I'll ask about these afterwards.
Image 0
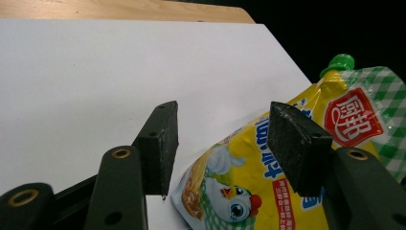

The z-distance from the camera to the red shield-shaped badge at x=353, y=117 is 12.3 centimeters.
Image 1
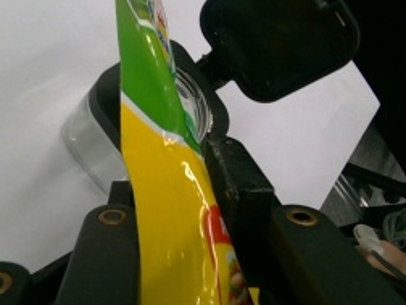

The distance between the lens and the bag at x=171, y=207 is 7.9 centimeters.
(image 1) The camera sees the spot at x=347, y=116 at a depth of 44.8 centimeters.
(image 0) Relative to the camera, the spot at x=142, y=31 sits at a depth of 33.6 centimeters.
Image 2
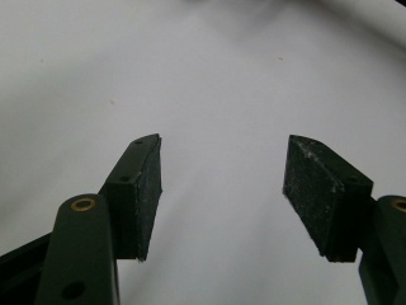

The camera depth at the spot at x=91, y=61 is 20.1 centimeters.
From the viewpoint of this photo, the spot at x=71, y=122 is 17.5 centimeters away.
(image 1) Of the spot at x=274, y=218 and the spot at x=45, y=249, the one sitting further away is the spot at x=45, y=249.
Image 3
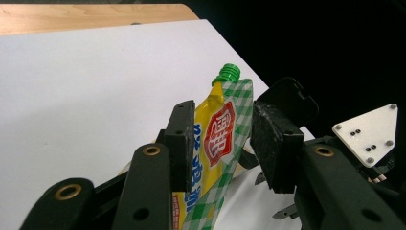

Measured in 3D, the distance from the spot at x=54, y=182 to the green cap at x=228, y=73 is 21.2 centimeters.
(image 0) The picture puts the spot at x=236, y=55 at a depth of 44.6 centimeters.
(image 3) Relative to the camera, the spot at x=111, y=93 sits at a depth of 31.4 centimeters.
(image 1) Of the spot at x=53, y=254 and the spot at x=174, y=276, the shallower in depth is the spot at x=174, y=276.
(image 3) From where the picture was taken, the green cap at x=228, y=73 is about 16.6 centimeters away.
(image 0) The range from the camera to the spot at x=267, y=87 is 44.4 centimeters.
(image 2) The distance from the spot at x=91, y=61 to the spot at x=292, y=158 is 16.7 centimeters.
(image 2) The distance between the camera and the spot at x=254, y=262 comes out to 16.7 centimeters.
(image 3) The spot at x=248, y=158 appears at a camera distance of 27.3 centimeters.
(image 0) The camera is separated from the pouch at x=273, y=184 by 14.9 centimeters.
